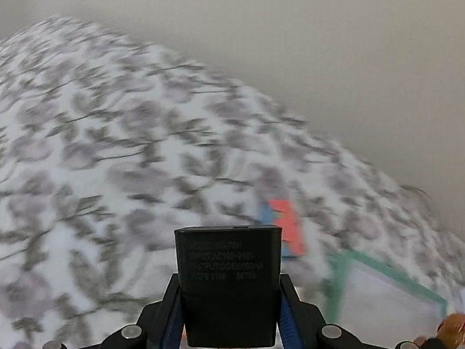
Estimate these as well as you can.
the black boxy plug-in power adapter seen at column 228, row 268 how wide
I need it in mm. 39 millimetres
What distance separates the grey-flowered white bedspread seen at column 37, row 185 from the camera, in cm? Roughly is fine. 26 centimetres
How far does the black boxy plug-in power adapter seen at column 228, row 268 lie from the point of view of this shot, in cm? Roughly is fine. 10 centimetres
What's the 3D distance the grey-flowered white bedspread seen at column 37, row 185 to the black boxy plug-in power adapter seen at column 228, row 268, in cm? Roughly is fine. 28 centimetres
